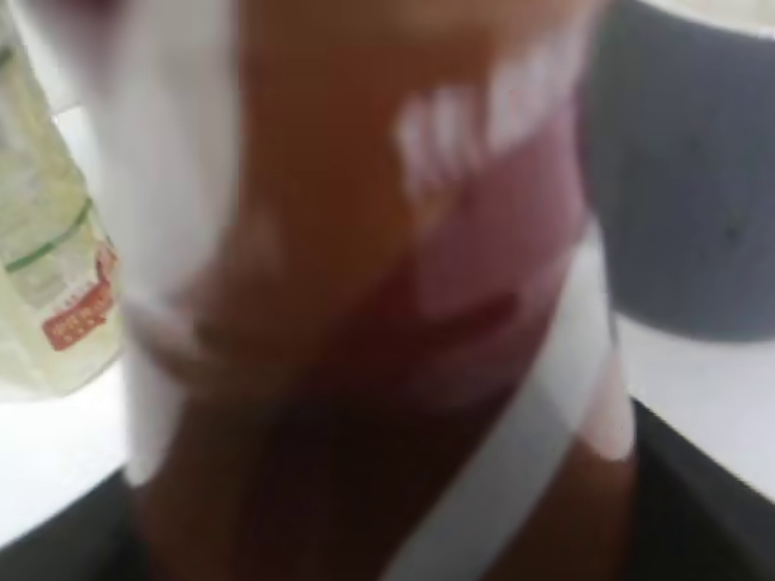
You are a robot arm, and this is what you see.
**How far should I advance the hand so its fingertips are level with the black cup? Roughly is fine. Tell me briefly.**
40 mm more.

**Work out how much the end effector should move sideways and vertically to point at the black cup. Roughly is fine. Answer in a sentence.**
Move 64 mm to the right and 46 mm up to align with the black cup.

